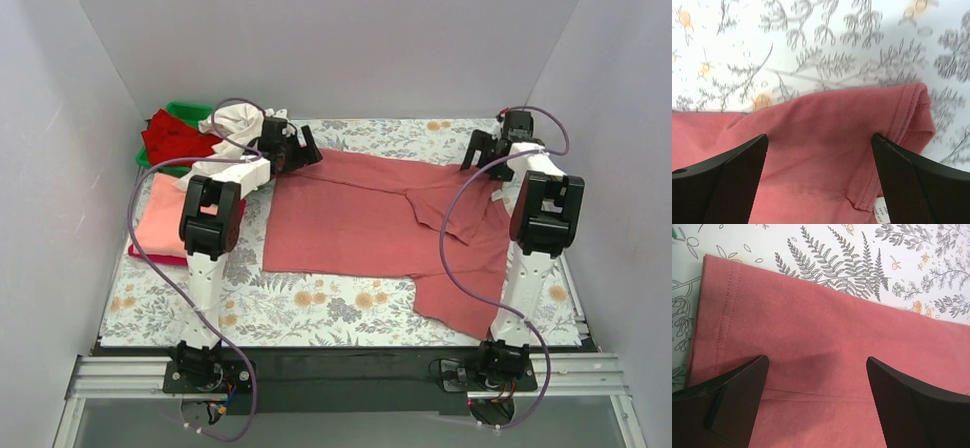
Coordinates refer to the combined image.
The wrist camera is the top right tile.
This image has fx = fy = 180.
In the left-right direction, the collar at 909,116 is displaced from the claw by 64 millimetres to the right.
